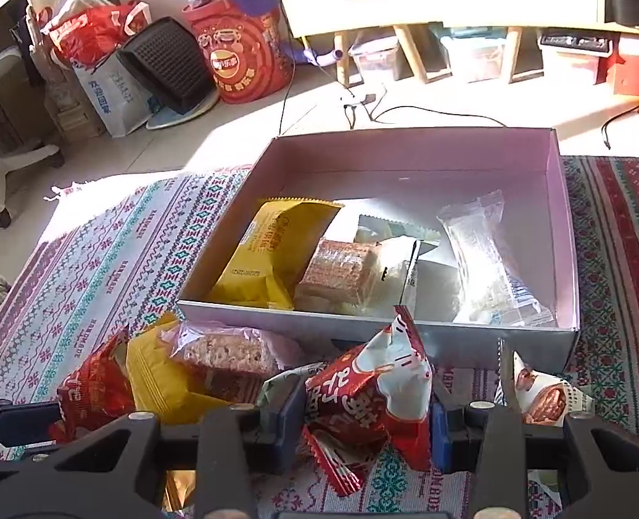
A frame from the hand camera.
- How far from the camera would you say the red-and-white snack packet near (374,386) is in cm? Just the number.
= 12.2
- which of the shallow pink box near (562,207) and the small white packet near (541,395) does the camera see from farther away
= shallow pink box
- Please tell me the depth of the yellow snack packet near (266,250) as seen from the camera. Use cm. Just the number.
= 30.5
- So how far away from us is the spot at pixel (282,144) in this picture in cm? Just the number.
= 41.6
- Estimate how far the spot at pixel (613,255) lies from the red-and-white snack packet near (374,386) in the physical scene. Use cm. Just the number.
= 25.3
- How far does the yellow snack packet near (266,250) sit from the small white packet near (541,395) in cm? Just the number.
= 19.3
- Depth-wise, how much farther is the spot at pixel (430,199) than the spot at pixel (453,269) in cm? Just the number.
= 5.9
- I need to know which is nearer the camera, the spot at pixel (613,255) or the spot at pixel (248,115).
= spot at pixel (613,255)
